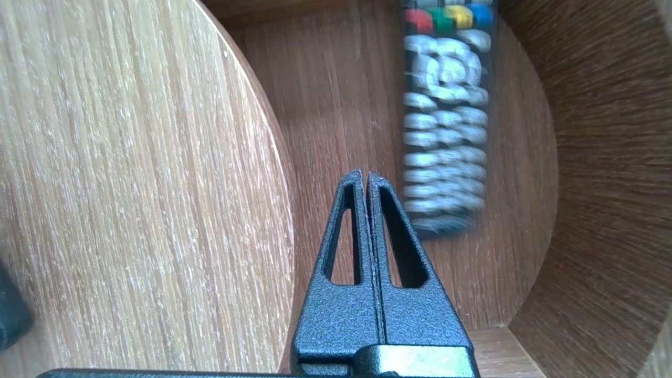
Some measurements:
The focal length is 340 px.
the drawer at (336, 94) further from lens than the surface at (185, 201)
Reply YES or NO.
YES
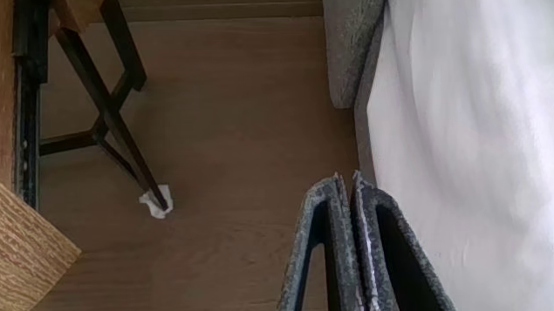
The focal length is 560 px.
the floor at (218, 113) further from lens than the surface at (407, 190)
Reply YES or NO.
YES
